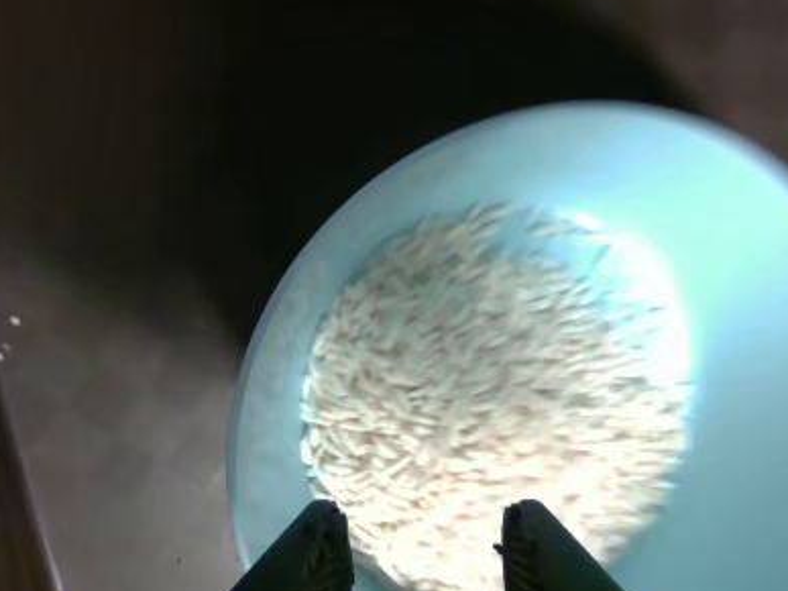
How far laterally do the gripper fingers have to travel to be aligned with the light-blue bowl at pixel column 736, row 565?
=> right 0.073 m
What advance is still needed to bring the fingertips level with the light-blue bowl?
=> ~0.037 m
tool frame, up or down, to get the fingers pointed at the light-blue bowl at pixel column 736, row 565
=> down
